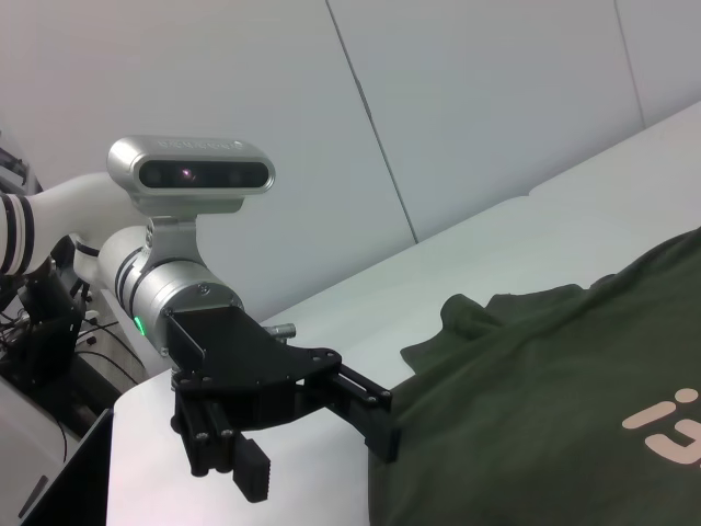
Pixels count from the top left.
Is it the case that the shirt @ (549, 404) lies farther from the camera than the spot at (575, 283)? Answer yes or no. no
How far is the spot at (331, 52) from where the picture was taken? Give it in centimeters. It's roughly 83.6 cm from the lens.
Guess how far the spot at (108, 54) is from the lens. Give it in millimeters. Approximately 768 mm.
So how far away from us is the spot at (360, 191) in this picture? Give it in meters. 0.896 m, roughly.
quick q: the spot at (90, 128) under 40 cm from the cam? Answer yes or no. no
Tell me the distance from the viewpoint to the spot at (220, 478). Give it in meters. That's 0.558 m.
